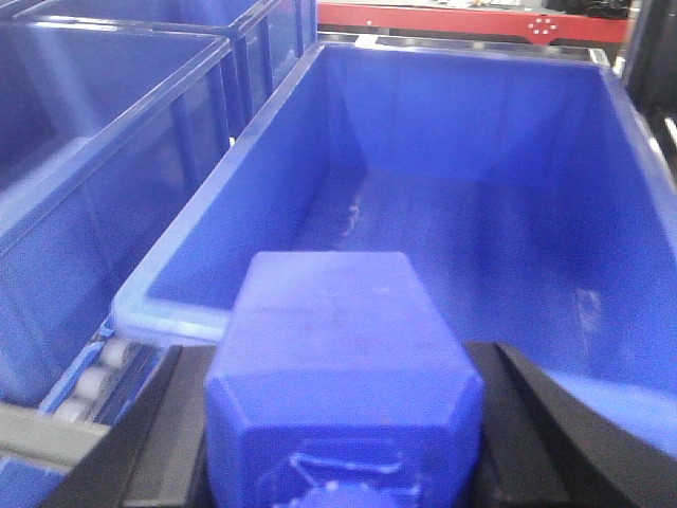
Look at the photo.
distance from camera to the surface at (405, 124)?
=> ~68.6 cm
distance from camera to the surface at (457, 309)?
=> ~52.9 cm
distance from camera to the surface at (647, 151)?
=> ~44.8 cm
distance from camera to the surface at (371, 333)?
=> ~8.5 cm
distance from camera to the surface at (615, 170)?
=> ~49.5 cm
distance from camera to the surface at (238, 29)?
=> ~71.8 cm
